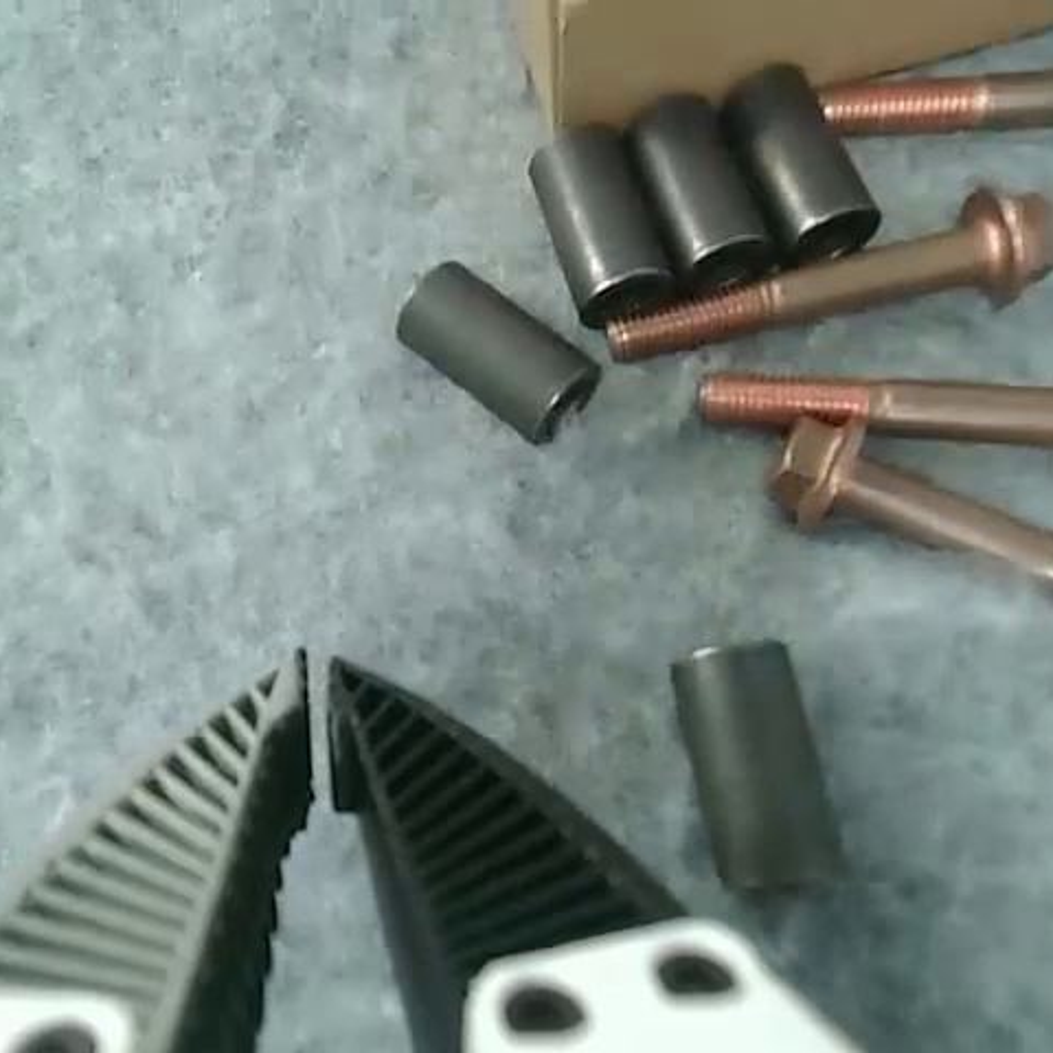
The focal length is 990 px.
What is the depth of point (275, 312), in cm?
18.3
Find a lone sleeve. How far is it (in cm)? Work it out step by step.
Location: (760, 766)
Edges: (723, 648), (788, 890)
Size in pixels = sqrt((788 - 723)**2 + (890 - 648)**2) = 251 px
Actual size ~ 3.3 cm
Depth = focal length * actual size / size in pixels = 990 * 3.3 / 251 = 13.0 cm
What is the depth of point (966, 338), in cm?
16.4
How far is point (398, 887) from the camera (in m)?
0.094
